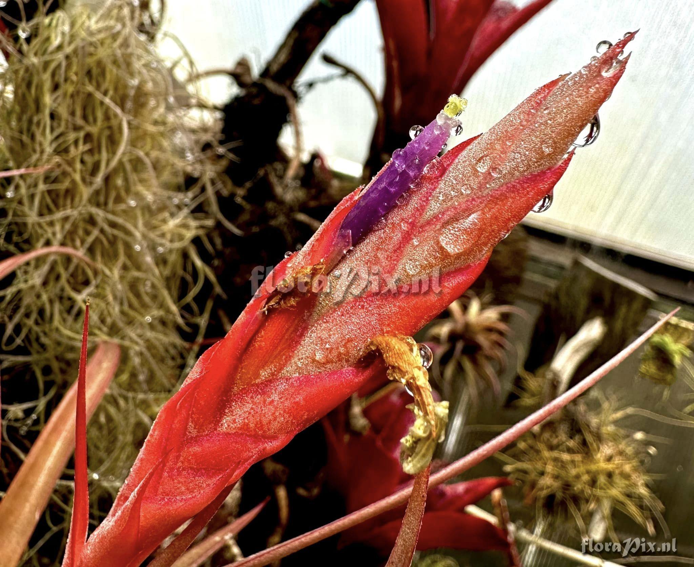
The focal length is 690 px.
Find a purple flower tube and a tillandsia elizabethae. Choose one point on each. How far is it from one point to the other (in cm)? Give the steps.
Purple flower tube: pixel (400, 173), depth ≈ 9.0 cm
Tillandsia elizabethae: pixel (344, 329), depth ≈ 8.8 cm
Offset in the image plane ≈ 2.2 cm
Depth offset = 9.0 - 8.8 = 0.2 cm
Straight-line distance = √(offset in the image plane² + depth offset²) = √(2.2² + 0.2²) = 2.2 cm
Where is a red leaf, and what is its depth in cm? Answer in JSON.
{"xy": [79, 462], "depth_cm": 9.5}
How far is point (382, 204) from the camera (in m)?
0.091
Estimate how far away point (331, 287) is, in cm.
9.1
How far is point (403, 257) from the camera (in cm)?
8.8
